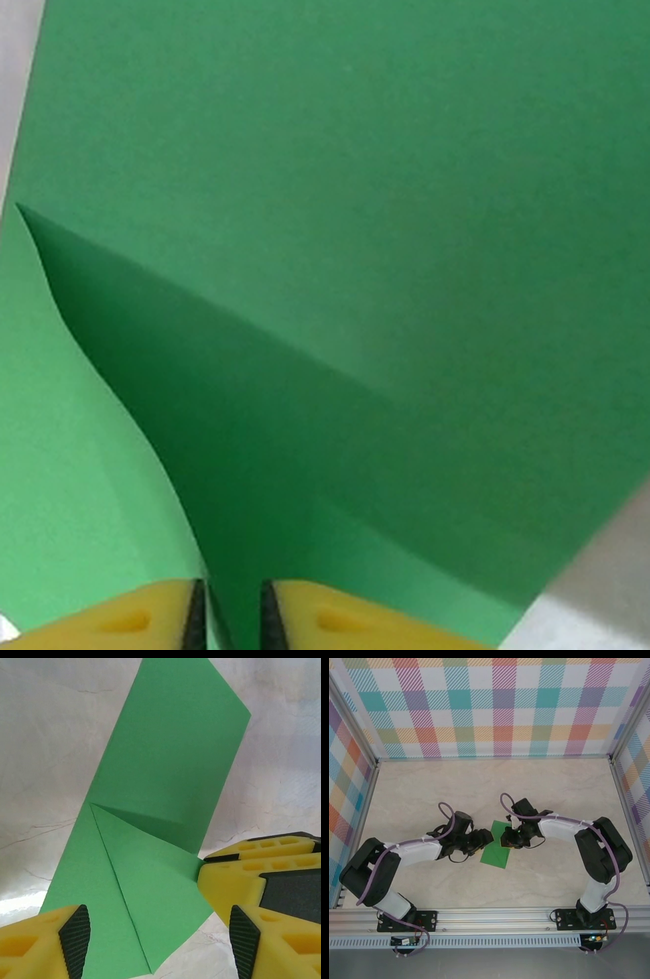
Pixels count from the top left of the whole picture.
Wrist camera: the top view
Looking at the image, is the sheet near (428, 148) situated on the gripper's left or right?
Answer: The sheet near (428, 148)? right.
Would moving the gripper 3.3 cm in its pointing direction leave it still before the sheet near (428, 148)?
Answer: No.
